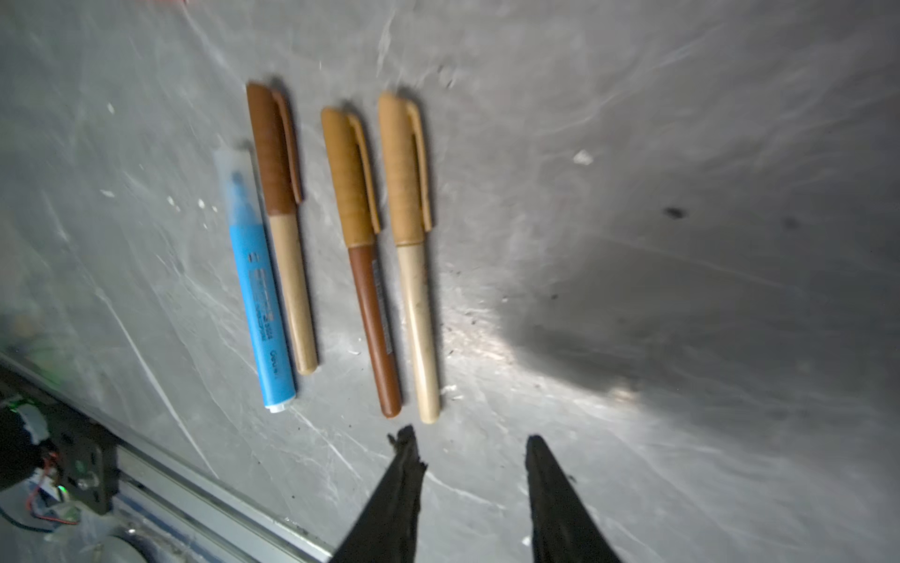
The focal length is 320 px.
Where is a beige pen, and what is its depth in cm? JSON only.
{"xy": [398, 112], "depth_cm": 13.0}
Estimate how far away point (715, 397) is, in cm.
11.8
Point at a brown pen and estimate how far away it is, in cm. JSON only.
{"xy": [345, 141], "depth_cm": 13.9}
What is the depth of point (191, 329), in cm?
20.9
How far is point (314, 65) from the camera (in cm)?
15.0
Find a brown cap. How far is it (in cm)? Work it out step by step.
Pixel: (270, 114)
Opposite edges: (256, 150), (295, 144)
Size in pixels = sqrt((295 - 256)^2 + (150 - 144)^2) = 39 px
Actual size: about 1.8 cm
Depth = focal length * actual size / size in pixels = 320 * 1.8 / 39 = 14.8 cm
